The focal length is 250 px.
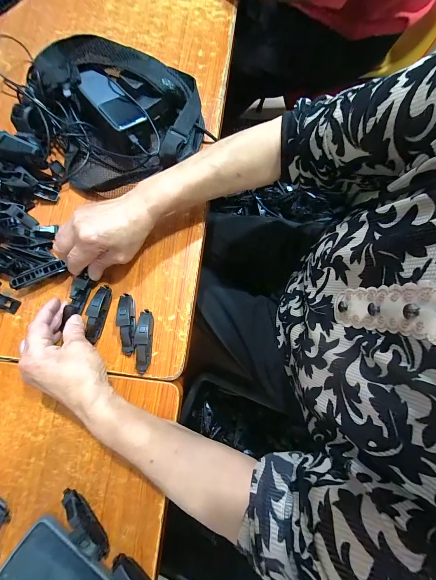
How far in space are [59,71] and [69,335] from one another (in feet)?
1.271

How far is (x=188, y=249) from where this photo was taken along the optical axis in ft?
1.179

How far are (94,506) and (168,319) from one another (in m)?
0.239

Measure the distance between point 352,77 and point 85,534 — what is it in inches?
42.39

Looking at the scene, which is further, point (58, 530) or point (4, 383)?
point (4, 383)

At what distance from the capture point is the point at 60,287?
1.163 ft

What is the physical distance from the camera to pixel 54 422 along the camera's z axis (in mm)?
316

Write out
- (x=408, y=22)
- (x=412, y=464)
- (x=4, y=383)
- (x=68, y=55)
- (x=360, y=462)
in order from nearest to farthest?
(x=412, y=464) < (x=360, y=462) < (x=4, y=383) < (x=68, y=55) < (x=408, y=22)

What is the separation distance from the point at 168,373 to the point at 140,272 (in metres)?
0.148

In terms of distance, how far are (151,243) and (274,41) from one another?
592 millimetres

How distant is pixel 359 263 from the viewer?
234 millimetres

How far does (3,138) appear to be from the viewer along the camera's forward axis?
0.361m

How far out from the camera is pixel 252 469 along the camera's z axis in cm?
26.3

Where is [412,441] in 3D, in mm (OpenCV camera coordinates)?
(132, 102, 166)

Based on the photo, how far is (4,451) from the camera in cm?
31.3

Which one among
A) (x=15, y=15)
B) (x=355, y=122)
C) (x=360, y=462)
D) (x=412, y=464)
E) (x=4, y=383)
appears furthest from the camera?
(x=15, y=15)

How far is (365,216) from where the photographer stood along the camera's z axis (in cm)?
24.5

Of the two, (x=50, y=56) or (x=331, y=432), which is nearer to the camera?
(x=331, y=432)

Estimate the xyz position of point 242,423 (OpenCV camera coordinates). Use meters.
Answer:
(0.069, 0.379, 0.694)

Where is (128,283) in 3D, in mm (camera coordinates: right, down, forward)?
(-128, -10, 350)

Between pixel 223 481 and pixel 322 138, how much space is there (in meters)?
0.372

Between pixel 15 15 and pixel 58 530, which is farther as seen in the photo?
pixel 15 15

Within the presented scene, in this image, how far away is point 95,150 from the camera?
1.285 ft
